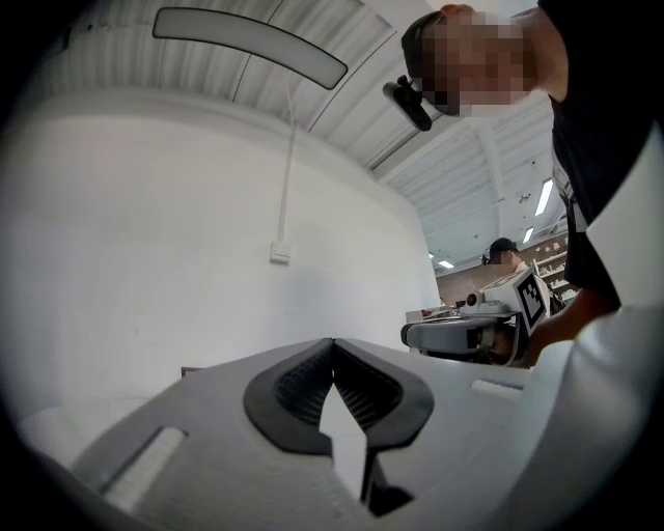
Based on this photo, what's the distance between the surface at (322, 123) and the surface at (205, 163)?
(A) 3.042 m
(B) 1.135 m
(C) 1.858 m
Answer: (B) 1.135 m
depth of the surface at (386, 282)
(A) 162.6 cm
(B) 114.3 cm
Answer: (B) 114.3 cm
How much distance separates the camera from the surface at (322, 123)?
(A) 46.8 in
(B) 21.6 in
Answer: (A) 46.8 in
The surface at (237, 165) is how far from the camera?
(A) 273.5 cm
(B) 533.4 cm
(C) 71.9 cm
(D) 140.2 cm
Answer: (C) 71.9 cm
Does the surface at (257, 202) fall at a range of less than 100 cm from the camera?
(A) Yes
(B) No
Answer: (A) Yes
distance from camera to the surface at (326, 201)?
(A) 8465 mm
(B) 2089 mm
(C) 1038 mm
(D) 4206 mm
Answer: (C) 1038 mm
